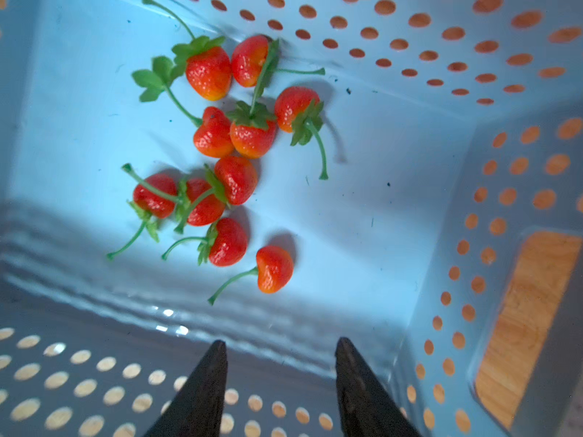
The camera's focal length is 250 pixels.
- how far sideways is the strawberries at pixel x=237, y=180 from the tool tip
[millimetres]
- 27 mm left
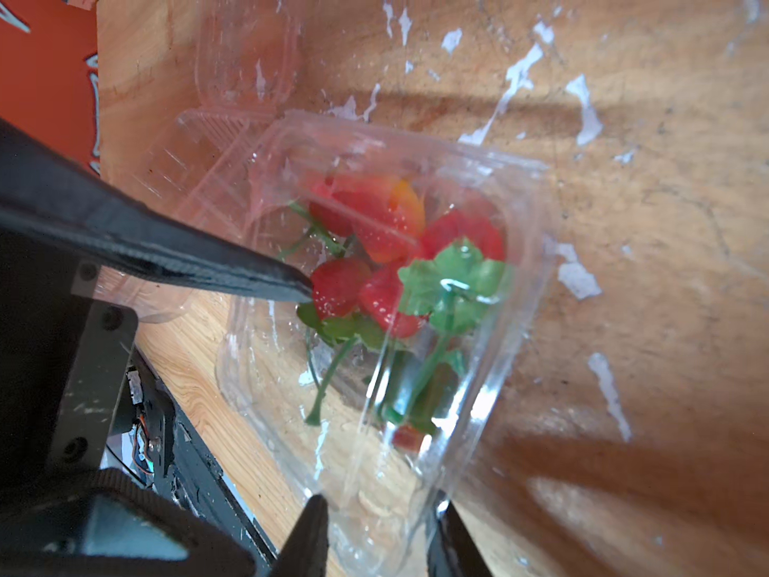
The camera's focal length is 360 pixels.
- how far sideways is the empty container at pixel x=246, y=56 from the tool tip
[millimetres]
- 75 mm left
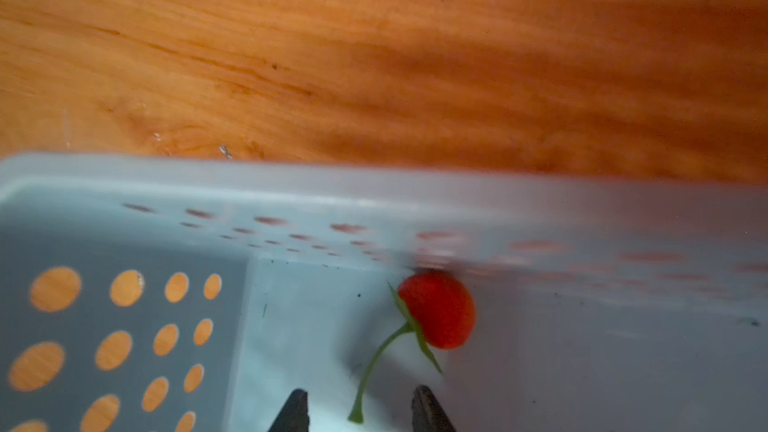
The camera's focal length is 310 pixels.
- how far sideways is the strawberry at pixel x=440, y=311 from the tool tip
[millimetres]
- 26 mm right
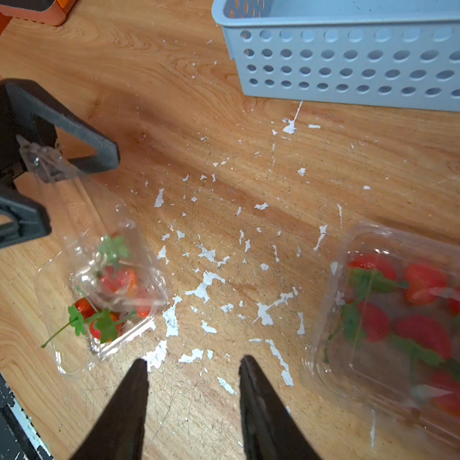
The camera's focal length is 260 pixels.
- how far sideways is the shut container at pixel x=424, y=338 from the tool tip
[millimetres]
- 150 mm right
